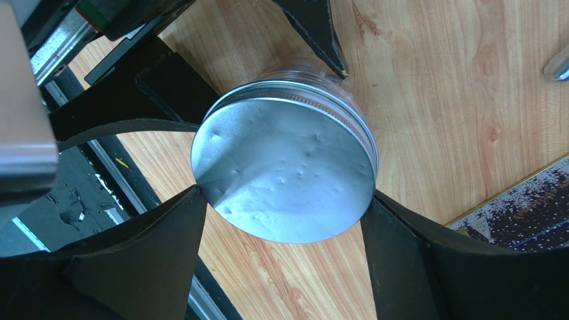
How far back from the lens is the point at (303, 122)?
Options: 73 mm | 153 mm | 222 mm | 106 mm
106 mm
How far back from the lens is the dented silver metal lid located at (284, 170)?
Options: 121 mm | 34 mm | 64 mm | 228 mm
121 mm
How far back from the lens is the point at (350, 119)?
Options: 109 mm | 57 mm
109 mm
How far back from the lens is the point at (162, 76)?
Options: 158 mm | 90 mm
158 mm
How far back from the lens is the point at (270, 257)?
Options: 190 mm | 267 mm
267 mm
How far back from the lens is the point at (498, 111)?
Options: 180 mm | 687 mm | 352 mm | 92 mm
180 mm
